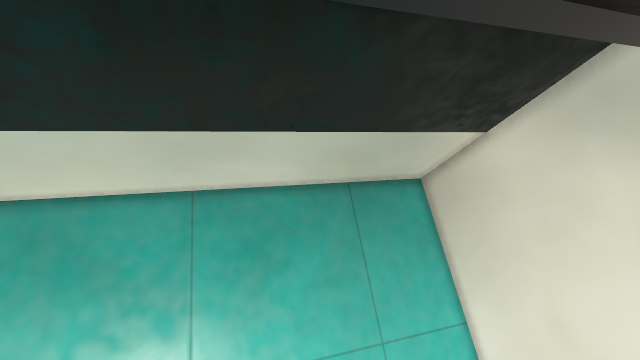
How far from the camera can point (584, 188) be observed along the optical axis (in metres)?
0.569

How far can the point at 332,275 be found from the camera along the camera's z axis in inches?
32.86

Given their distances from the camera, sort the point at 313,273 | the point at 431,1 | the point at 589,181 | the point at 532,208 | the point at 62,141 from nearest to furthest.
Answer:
the point at 431,1
the point at 62,141
the point at 589,181
the point at 532,208
the point at 313,273

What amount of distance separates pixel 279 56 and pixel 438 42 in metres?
0.142

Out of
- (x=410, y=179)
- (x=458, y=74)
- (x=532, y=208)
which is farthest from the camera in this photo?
(x=410, y=179)

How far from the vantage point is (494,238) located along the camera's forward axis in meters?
0.773

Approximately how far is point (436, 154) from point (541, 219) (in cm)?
32.1

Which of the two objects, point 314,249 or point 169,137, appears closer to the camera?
point 169,137

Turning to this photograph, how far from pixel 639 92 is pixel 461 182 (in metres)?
0.436

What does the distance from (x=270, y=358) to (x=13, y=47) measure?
75.8 centimetres

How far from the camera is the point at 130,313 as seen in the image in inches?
26.60

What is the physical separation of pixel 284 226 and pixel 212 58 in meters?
0.676

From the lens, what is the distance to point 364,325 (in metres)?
0.801

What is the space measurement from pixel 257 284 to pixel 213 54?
679 millimetres

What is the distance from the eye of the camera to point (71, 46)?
0.198 m

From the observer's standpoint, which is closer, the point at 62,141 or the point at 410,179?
the point at 62,141

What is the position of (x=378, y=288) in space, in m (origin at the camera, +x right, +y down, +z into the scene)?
(0.179, 0.332, 0.854)

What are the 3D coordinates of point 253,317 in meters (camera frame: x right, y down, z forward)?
(-0.176, 0.364, 0.738)

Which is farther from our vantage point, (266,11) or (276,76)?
(276,76)

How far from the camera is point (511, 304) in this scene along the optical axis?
28.92 inches

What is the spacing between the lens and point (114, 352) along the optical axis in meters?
0.640

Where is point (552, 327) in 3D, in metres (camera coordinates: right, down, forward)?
(0.534, 0.338, 0.640)

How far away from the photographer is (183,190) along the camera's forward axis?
32.24 inches
